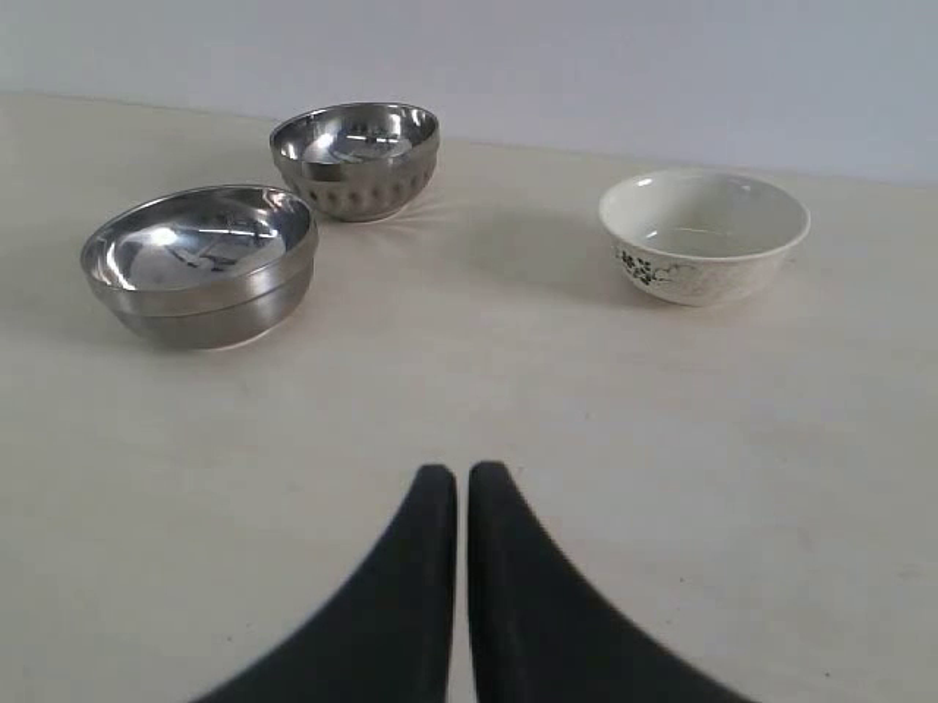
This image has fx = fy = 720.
Tell me whether the plain steel bowl located at (202, 267) sits left of the fingers. Answer: Yes.
Robot, how far forward along the gripper's axis is the white bowl located at (705, 237) from your fingertips? A rough figure will do. Tell me briefly. Answer: About 398 millimetres.
Is the gripper more to the left than the white bowl located at (705, 237) is? Answer: Yes.
Given the gripper's current pointing direction, how far ahead of the fingertips is the plain steel bowl located at (202, 267)? A rough figure will do. Tell me briefly. Answer: 363 millimetres.
